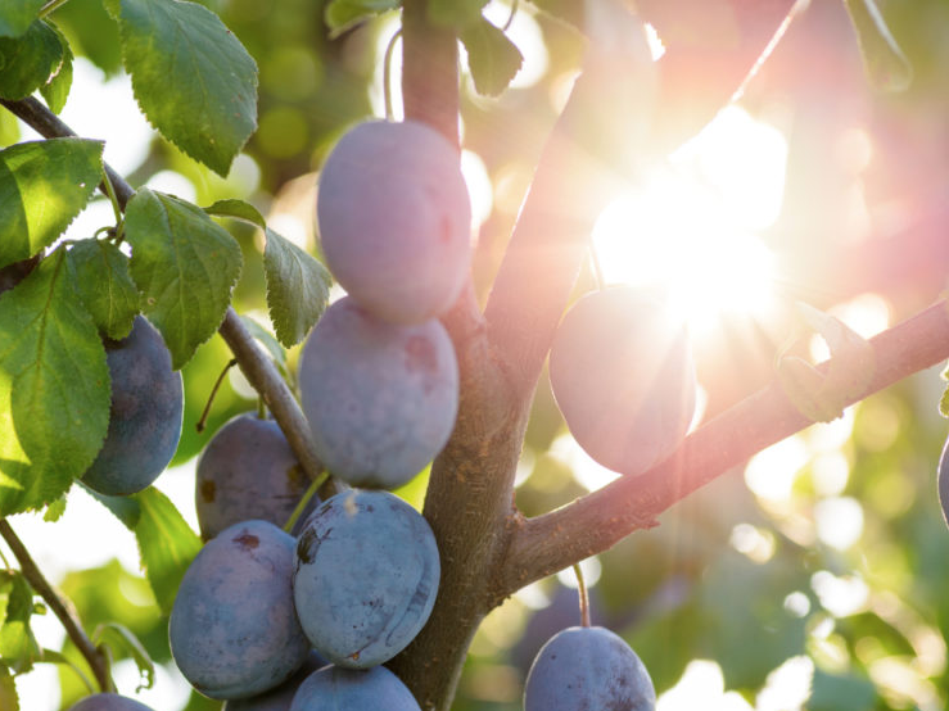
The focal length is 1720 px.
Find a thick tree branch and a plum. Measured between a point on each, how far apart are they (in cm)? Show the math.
Thick tree branch: pixel (123, 194), depth ≈ 42.4 cm
Plum: pixel (396, 218), depth ≈ 32.8 cm
Offset across the image ≈ 6.8 cm
Depth offset = 42.4 − 32.8 = 9.6 cm
Total distance = √(offset across the image² + depth offset²) = √(6.8² + 9.6²) = 11.8 cm
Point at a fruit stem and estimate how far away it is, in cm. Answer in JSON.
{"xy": [388, 75], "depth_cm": 36.9}
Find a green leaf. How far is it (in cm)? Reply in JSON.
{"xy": [34, 390], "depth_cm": 38.7}
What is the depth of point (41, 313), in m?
0.392
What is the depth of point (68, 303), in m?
0.393
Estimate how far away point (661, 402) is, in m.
0.392
